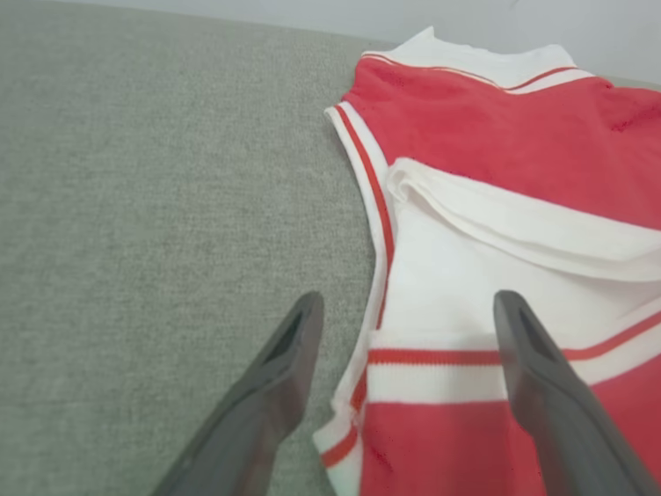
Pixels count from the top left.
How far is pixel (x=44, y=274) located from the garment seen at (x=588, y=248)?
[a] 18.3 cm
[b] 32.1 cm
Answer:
a
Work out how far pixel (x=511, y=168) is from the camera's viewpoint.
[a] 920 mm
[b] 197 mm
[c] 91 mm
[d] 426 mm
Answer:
b
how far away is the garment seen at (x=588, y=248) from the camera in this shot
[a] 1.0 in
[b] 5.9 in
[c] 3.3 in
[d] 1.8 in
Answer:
b
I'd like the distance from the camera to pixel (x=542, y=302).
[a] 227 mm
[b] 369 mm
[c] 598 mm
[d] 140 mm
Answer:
d
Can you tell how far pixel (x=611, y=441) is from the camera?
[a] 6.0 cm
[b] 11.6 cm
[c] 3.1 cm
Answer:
a
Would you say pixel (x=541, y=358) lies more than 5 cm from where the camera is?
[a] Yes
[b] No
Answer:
a
